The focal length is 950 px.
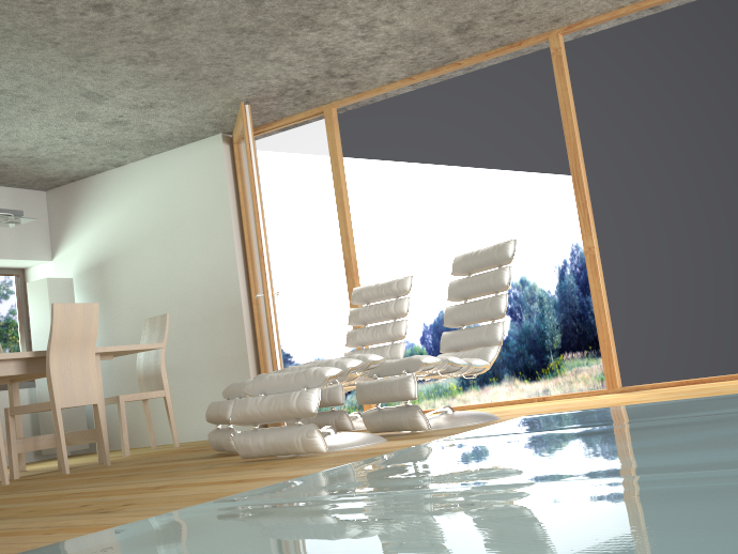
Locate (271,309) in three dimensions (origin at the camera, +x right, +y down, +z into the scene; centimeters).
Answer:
(-70, 23, 679)

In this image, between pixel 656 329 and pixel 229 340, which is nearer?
pixel 656 329

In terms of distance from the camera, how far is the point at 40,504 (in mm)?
3767

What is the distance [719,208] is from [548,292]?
48.3 inches

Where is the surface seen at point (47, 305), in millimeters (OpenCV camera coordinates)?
(-2769, 243, 8206)

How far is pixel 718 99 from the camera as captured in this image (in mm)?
5789

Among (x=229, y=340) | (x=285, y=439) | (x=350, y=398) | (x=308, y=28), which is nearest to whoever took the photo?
(x=285, y=439)

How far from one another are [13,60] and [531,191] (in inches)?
133

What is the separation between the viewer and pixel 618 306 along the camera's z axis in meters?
6.10

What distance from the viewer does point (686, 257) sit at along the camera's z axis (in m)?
5.88

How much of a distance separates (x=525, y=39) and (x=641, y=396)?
258cm

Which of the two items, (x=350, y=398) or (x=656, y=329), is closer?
(x=656, y=329)

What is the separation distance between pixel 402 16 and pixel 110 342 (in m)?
4.23

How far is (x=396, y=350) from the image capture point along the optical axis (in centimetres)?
629

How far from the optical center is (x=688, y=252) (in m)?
5.87

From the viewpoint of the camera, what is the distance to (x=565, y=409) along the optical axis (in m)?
5.19

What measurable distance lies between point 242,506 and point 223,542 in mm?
641

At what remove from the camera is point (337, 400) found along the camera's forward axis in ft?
19.0

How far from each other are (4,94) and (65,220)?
8.83 feet

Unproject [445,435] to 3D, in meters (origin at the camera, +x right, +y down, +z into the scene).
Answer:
(0.36, 0.74, 4.42)

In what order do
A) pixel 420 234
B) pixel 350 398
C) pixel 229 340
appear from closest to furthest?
pixel 420 234 < pixel 229 340 < pixel 350 398

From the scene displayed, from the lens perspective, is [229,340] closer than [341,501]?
No

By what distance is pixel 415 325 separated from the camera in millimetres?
6909
